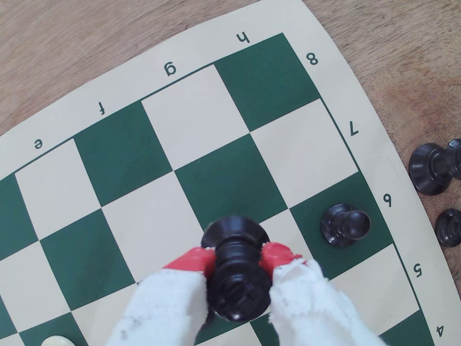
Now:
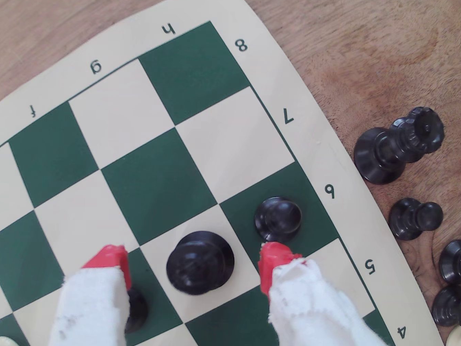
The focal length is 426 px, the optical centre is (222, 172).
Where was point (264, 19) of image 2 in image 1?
[332, 35]
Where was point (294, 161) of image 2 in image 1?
[357, 171]
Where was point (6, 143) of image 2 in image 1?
[71, 139]
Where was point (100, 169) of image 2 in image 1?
[173, 170]
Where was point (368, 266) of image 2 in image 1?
[416, 269]
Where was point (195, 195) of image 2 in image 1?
[267, 199]
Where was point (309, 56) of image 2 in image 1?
[372, 73]
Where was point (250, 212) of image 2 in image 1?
[317, 217]
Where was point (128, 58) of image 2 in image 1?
[204, 63]
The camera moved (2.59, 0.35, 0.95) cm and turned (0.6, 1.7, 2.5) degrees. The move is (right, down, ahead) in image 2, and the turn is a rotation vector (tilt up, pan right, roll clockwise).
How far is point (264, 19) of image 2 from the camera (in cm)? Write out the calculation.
In image 1: (332, 35)
Lens distortion: too large to triangulate
Depth: about 18.6 cm
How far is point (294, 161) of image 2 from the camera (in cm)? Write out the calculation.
In image 1: (357, 171)
Lens distortion: too large to triangulate
Depth: about 17.5 cm
